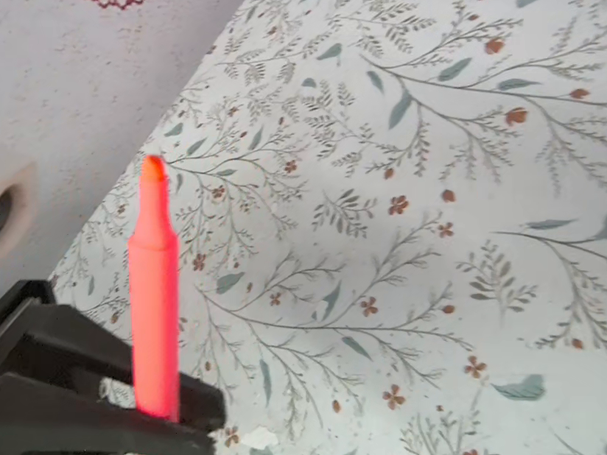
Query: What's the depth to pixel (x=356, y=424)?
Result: approx. 13.2 inches
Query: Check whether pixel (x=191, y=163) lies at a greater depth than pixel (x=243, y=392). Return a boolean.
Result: true
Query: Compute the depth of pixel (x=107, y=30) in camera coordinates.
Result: approx. 25.5 inches
